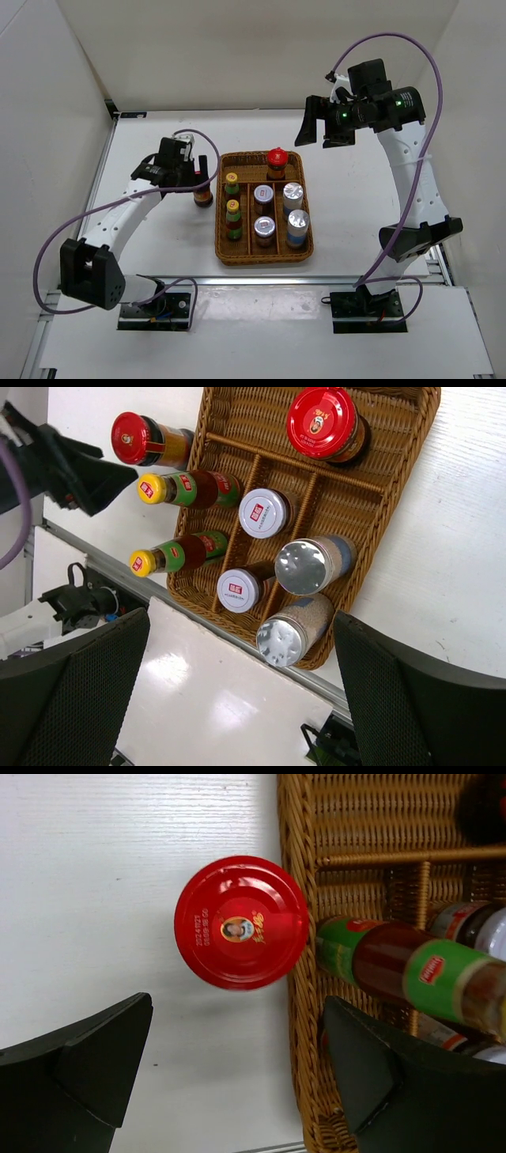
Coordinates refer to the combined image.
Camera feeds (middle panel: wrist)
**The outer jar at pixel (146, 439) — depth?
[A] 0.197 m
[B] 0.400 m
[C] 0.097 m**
[B] 0.400 m

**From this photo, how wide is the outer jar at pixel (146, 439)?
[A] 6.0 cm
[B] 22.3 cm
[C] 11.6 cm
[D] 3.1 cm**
[A] 6.0 cm

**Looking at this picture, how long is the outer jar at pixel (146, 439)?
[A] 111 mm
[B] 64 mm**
[A] 111 mm

